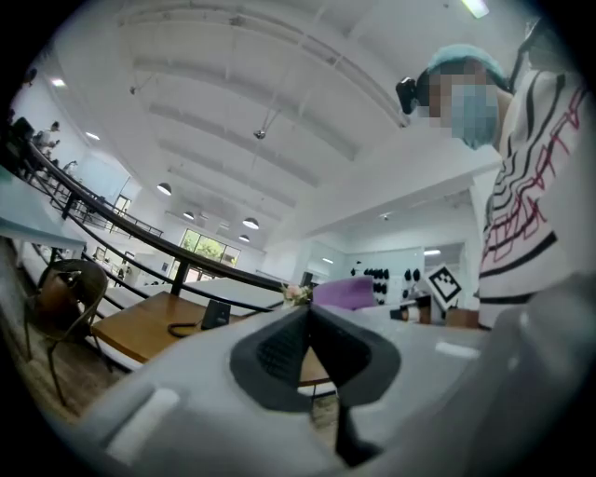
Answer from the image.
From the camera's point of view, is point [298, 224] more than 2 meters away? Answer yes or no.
Yes.
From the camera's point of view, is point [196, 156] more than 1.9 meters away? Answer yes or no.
Yes.
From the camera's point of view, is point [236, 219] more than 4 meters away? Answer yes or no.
Yes.
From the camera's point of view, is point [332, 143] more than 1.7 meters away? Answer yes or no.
Yes.
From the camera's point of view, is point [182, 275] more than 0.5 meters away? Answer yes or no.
Yes.
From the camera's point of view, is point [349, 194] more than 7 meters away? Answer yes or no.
No.
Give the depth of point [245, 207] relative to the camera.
6.50 meters.
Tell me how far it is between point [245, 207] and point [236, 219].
1.28 meters.
